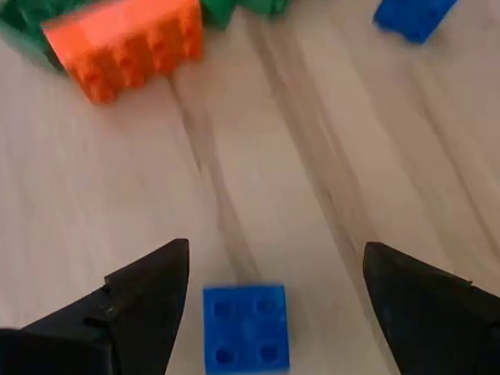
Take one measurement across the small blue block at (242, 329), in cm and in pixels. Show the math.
True span ≈ 3.1 cm
Opposite edges: (203, 332), (287, 327)
Span in pixels = √((287 − 203)² + (332 − 327)²) = 84 px
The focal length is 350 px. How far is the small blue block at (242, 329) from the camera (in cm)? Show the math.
Distance = focal length × true span / span in pixels = 350 × 3.1 / 84 = 12.9 cm
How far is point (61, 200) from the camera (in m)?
0.157
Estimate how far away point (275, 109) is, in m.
0.174
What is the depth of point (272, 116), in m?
0.173
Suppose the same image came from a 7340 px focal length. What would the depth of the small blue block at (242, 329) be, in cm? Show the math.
Distance = focal length × true span / span in pixels = 7340 × 3.1 / 84 = 270.9 cm
